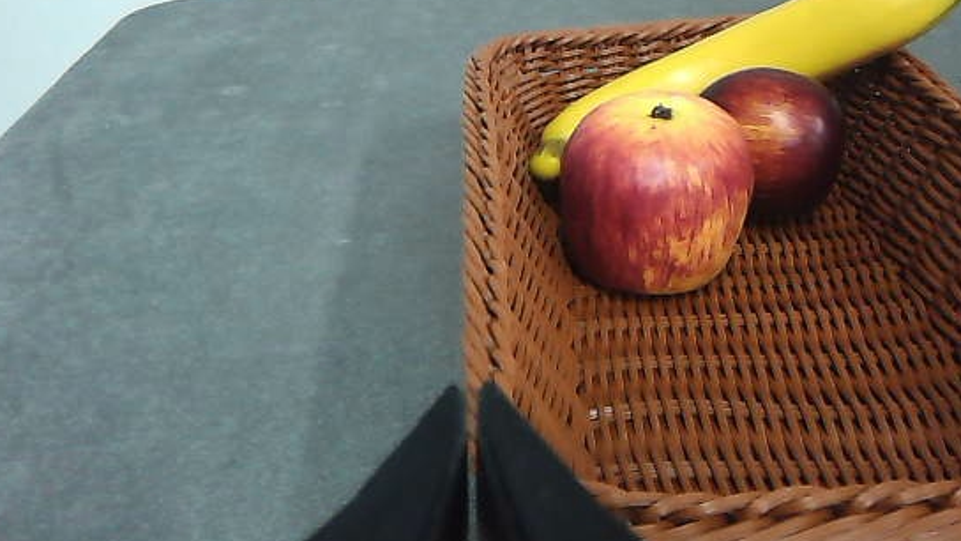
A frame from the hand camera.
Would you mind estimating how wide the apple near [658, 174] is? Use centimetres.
Roughly 6.7 centimetres

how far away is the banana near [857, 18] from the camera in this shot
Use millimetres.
Roughly 335 millimetres

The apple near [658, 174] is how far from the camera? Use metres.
Roughly 0.272 metres

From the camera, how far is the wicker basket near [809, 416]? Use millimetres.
Roughly 255 millimetres

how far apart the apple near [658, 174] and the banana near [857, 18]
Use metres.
Roughly 0.134 metres

